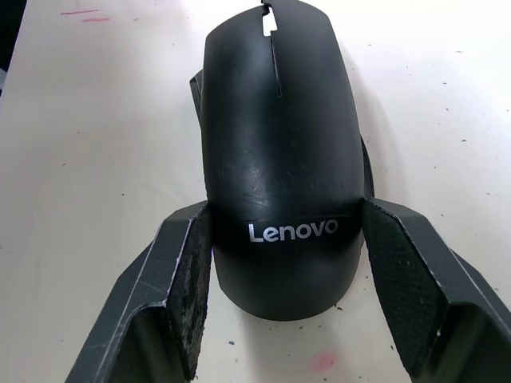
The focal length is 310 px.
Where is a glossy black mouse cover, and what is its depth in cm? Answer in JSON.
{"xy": [283, 147], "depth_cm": 9.2}
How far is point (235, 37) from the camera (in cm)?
10.9
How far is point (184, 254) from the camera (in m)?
0.07
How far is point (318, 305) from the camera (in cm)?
9.6
